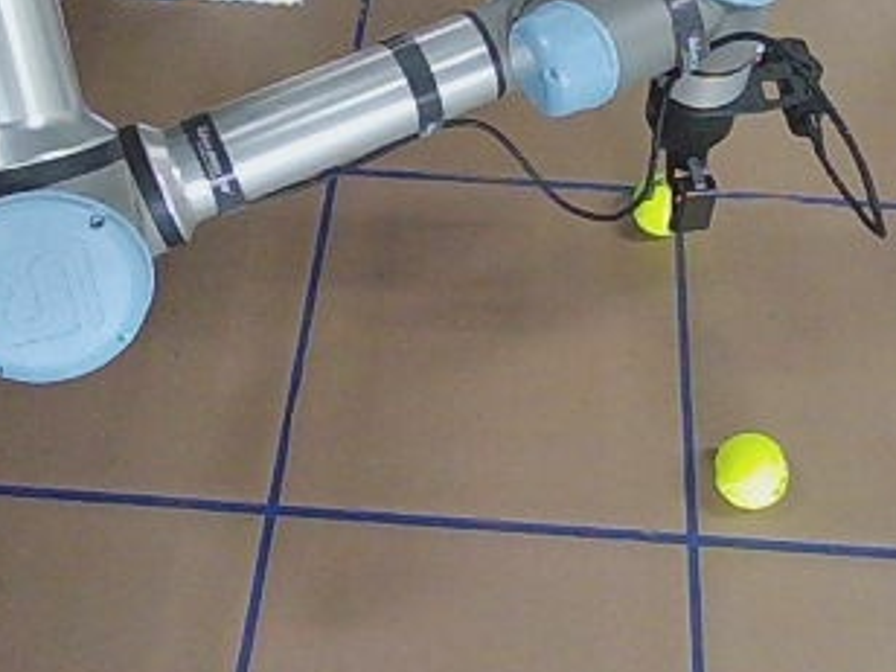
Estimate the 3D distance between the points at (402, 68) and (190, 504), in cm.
49.2
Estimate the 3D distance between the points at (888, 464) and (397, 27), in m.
0.779
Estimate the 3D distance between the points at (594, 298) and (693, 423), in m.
0.169
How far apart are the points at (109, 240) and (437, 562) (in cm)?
52.6
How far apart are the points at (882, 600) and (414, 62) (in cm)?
64.6
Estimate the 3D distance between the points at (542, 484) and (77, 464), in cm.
45.4
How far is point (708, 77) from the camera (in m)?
0.802
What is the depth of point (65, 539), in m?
1.005
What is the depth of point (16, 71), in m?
0.598
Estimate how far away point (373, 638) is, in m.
0.955
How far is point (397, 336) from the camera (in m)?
1.126
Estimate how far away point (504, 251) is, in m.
1.187
